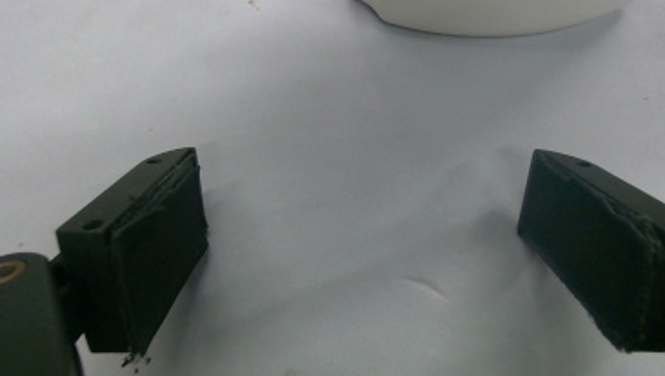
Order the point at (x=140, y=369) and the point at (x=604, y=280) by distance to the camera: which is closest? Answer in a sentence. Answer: Of the point at (x=604, y=280) and the point at (x=140, y=369), the one nearer the lens is the point at (x=604, y=280).
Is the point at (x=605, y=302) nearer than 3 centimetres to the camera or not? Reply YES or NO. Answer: NO.
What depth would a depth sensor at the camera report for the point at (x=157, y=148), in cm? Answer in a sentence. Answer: As far as I can tell, the point at (x=157, y=148) is 11 centimetres from the camera.
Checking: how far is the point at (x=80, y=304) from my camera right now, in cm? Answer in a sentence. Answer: Along the camera's viewing axis, the point at (x=80, y=304) is 6 centimetres out.
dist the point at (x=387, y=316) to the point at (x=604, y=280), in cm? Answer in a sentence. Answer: From the point at (x=387, y=316) to the point at (x=604, y=280) it is 5 centimetres.
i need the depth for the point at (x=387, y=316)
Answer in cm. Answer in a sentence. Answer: The depth of the point at (x=387, y=316) is 10 centimetres.
